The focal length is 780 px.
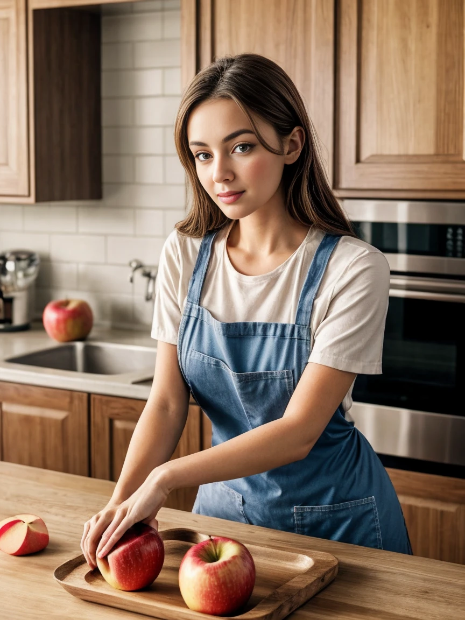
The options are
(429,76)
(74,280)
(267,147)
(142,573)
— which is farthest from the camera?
(74,280)

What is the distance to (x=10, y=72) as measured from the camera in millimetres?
2855

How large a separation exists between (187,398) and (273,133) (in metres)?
0.54

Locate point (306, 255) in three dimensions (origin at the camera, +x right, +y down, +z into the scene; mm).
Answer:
(142, -105, 1494)

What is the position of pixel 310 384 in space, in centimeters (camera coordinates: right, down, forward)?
(13, 13, 133)

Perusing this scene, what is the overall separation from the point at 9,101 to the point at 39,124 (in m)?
0.13

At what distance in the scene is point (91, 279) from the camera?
3291 mm

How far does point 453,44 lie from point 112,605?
1.72m

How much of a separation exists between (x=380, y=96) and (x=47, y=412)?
1.47 meters

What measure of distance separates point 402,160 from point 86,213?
1.51 m

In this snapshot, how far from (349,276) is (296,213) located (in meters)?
0.21

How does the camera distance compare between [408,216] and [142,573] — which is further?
[408,216]

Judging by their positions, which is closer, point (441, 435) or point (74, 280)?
point (441, 435)

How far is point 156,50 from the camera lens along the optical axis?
3.00 metres

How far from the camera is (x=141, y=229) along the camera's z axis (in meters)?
3.14

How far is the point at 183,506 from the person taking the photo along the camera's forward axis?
246 centimetres

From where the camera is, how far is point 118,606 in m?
1.07

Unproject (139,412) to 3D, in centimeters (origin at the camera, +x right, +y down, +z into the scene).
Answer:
(-30, 33, 248)

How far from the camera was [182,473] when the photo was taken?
1211mm

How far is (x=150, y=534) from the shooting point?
3.69 ft

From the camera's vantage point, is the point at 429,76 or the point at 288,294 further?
the point at 429,76

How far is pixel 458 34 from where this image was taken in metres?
2.11

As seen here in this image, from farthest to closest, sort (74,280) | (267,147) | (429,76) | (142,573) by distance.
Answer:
(74,280) > (429,76) > (267,147) > (142,573)
